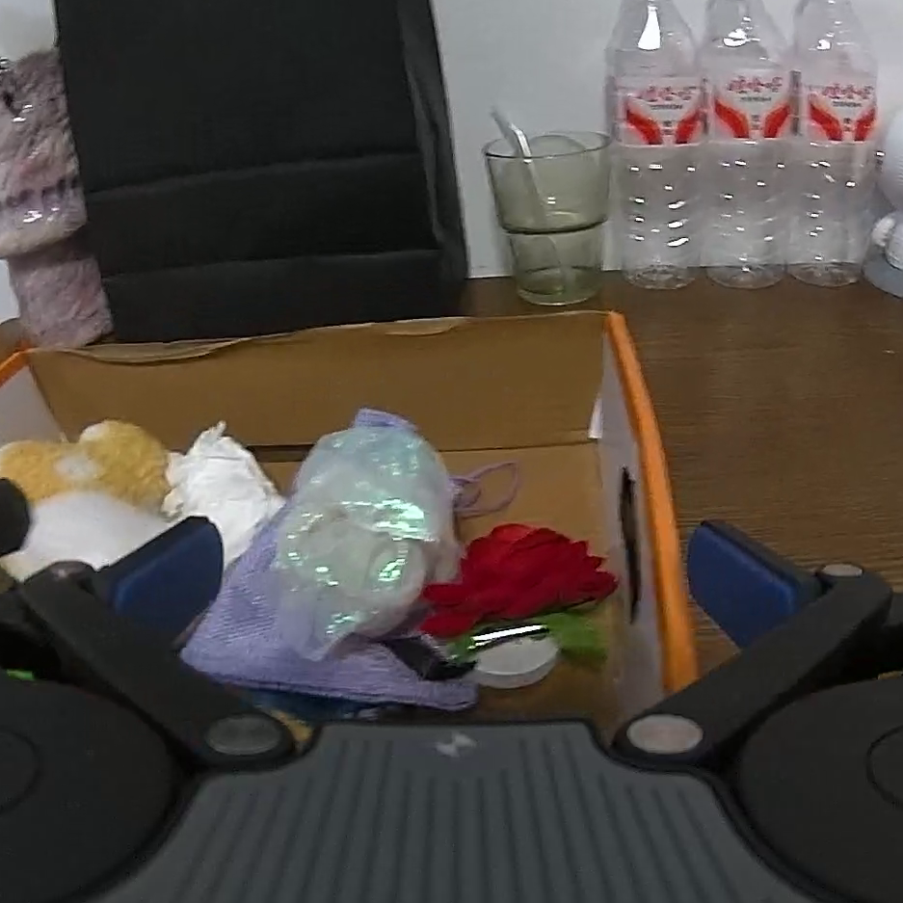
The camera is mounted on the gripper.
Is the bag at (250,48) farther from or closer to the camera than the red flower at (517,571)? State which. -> Farther
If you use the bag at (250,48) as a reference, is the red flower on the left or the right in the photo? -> Right
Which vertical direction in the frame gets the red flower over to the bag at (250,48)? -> Up
